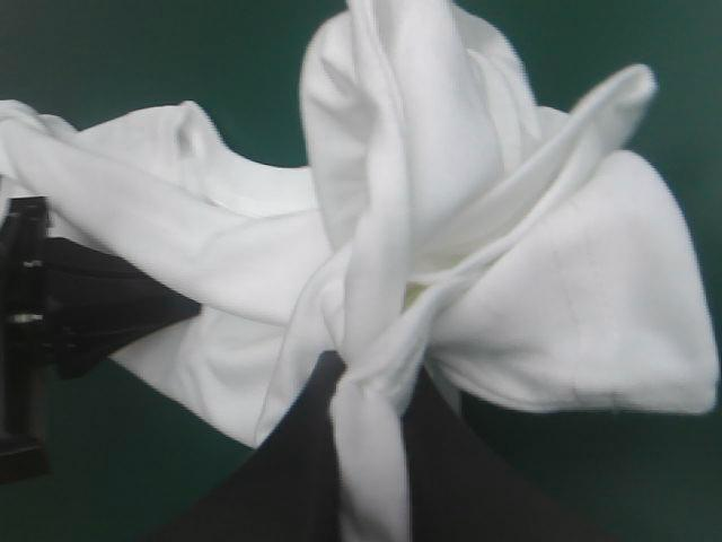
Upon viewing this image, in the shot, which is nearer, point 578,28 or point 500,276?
point 500,276

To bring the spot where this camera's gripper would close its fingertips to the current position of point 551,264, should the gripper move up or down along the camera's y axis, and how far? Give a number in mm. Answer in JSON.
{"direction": "up", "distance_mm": 28}

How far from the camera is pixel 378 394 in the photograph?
95mm

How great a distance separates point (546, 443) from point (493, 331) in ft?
0.27

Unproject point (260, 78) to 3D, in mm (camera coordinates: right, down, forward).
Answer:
(-52, -87, 294)

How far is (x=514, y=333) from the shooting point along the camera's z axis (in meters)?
0.13

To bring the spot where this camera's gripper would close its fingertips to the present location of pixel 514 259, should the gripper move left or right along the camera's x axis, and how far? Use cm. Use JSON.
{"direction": "right", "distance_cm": 3.4}

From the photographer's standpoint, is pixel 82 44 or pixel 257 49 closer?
pixel 257 49

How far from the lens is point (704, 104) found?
0.17 m

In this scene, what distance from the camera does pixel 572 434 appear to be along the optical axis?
0.601ft

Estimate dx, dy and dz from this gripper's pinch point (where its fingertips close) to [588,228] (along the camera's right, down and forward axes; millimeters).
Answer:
(49, -36, 2)

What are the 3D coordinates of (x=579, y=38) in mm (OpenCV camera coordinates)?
(74, -70, 191)

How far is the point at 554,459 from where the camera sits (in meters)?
0.19

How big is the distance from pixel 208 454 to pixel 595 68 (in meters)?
0.25

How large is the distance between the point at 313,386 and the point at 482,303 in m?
0.05

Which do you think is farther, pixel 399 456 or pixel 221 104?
pixel 221 104

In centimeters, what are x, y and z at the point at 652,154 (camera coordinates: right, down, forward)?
(9.1, -2.8, 17.5)

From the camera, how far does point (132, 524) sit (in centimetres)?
34.0

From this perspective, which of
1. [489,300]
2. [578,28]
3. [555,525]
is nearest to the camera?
[555,525]

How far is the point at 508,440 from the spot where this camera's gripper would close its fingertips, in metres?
0.10

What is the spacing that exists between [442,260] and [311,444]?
6.3 centimetres

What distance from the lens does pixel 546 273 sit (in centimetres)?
12.6

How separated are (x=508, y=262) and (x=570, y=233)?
0.050 ft

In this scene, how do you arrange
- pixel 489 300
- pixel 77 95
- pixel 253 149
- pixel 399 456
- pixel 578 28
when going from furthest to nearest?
pixel 77 95 → pixel 253 149 → pixel 578 28 → pixel 489 300 → pixel 399 456

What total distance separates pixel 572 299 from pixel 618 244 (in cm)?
1.6

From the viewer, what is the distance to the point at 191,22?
0.34 metres

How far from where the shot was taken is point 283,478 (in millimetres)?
73
